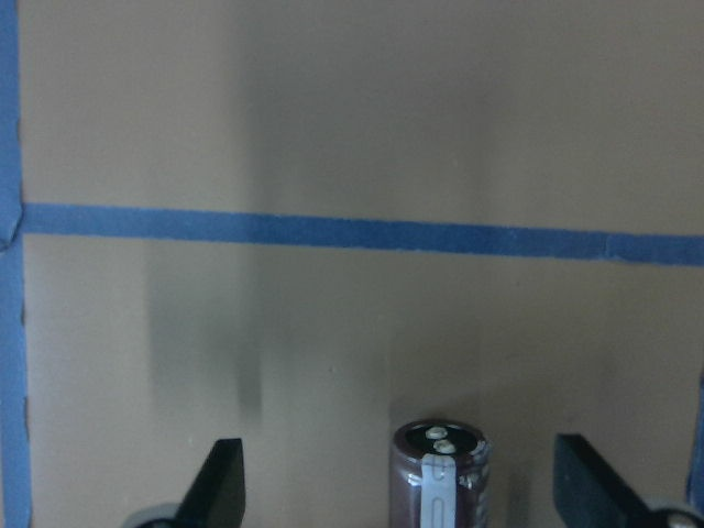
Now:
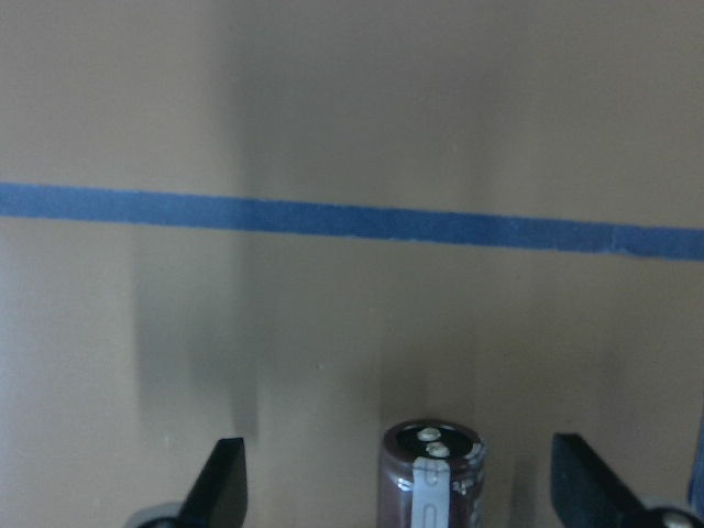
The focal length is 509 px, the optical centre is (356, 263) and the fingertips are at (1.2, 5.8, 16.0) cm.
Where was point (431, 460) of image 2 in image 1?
[438, 456]
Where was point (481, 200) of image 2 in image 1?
[481, 212]
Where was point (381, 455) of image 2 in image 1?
[391, 453]
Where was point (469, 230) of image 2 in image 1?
[470, 240]
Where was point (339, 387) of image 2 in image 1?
[351, 389]
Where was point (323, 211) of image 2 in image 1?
[334, 225]
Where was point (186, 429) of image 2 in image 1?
[208, 430]
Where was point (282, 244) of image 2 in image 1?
[295, 256]
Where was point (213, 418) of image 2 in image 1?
[233, 420]
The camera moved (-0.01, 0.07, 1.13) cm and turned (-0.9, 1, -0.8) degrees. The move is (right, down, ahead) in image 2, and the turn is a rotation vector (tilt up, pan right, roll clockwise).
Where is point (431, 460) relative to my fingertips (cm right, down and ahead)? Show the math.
Same point in image 1: (438, 456)
Lens distortion: small, but the shift is too small to rely on once the turn is undone
Estimated depth: about 14.4 cm
Right of the camera = (x - centre x) * depth / focal length = (431 - 356) * 14.4 / 509 = 2.1 cm
Down from the camera = (y - centre y) * depth / focal length = (460 - 263) * 14.4 / 509 = 5.6 cm
Offset = (right, down, depth) - fingertips = (2.1, 5.6, 14.4) - (1.2, 5.8, 16.0) = (0.9, -0.2, -1.6) cm
Between the fingers? yes
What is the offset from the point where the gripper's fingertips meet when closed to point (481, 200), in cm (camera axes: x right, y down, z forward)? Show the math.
Same point in image 1: (481, 212)
Lens distortion: small
Corrected for the turn = (481, 212) rotated by (0.9, -1, 0.8) degrees = (473, 206)
Shift in x = 473 - 481 = -8 px, too small to triangulate
Estimated depth: about 15.9 cm
Right of the camera = (x - centre x) * depth / focal length = (481 - 356) * 15.9 / 509 = 3.9 cm
Down from the camera = (y - centre y) * depth / focal length = (200 - 263) * 15.9 / 509 = -2.0 cm
Offset = (right, down, depth) - fingertips = (3.9, -2.0, 15.9) - (1.2, 5.8, 16.0) = (2.7, -7.8, -0.1) cm
Between the fingers? no
